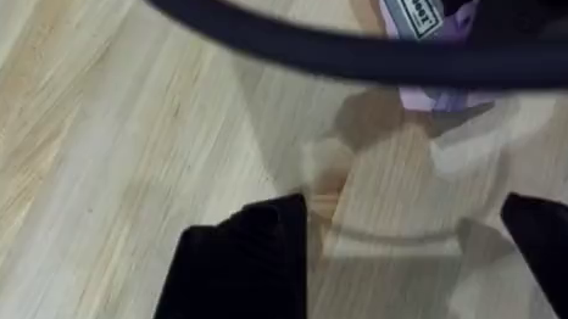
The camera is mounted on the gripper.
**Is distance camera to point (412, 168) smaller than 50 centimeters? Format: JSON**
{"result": true}

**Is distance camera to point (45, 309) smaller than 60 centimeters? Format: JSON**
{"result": true}

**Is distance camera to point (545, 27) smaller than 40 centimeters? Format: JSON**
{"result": true}

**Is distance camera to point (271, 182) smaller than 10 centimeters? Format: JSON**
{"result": false}

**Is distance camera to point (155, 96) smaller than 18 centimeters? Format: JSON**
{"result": false}

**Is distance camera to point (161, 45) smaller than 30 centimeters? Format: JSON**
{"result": false}

